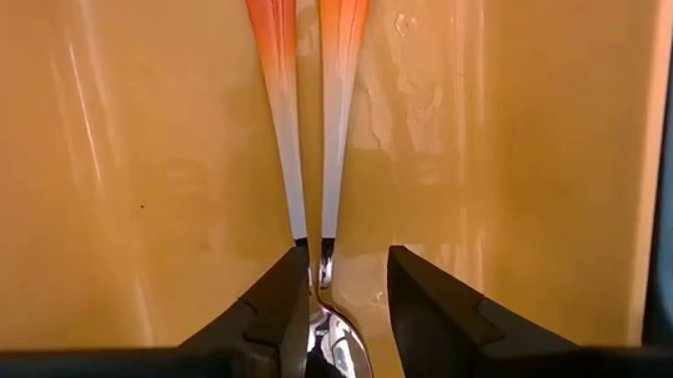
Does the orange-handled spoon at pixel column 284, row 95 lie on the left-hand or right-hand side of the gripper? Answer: Left.
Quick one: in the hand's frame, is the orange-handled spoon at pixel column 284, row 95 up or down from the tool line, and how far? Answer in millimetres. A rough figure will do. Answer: Up: 45 millimetres.
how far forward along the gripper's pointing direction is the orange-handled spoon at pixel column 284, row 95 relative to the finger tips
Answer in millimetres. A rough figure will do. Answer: Roughly 20 millimetres.
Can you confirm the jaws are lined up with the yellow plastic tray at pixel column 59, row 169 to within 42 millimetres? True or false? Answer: False.
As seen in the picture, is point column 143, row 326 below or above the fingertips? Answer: Below.
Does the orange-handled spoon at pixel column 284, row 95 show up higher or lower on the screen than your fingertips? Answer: Higher.
